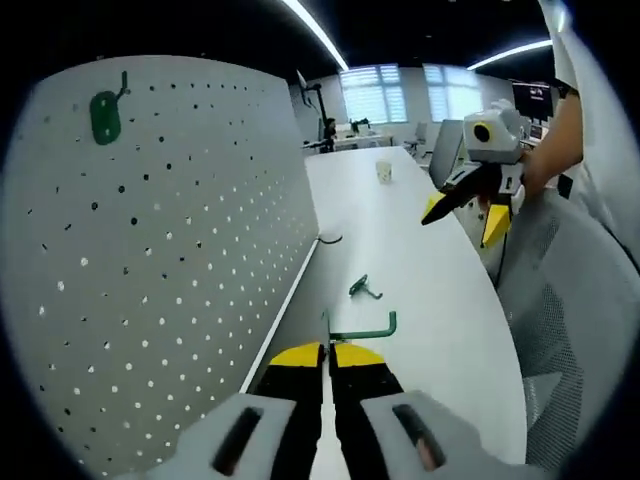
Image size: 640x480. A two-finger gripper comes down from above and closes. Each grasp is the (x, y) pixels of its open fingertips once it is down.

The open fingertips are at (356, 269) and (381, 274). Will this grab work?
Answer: No

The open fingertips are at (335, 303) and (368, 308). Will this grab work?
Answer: No

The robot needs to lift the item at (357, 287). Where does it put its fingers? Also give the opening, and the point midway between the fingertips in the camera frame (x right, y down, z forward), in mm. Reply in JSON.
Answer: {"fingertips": [[356, 277], [363, 297]], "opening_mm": 50, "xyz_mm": [61, 70, 339]}

